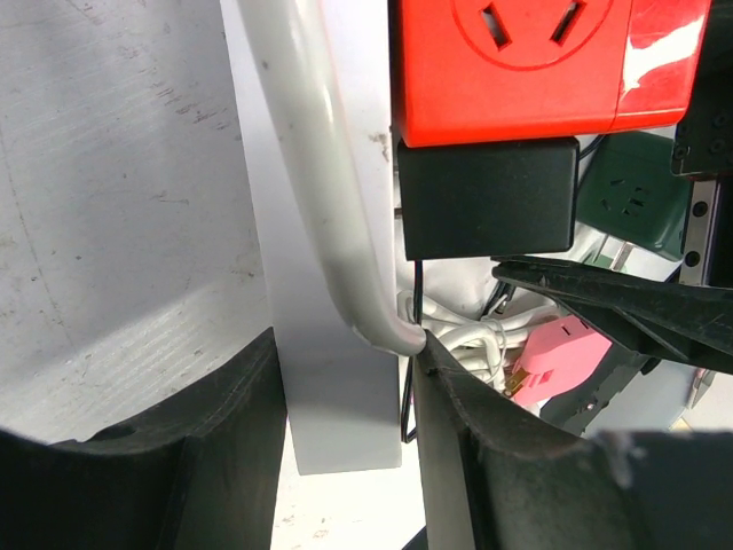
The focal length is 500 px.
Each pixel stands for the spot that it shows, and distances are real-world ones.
Pixel (300, 346) and pixel (676, 173) sit about 0.170 m from each other.
Between pixel (477, 50) and pixel (134, 30), the distance is 0.082 m.
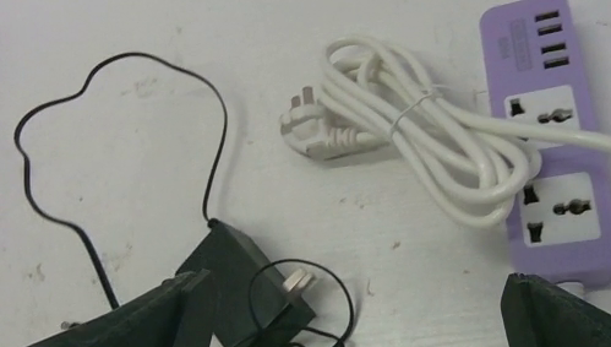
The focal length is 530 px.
Pixel (376, 247) and pixel (109, 234) sit about 0.199 m from each other.
Between pixel (161, 253) and pixel (246, 240), the distance is 0.077 m.
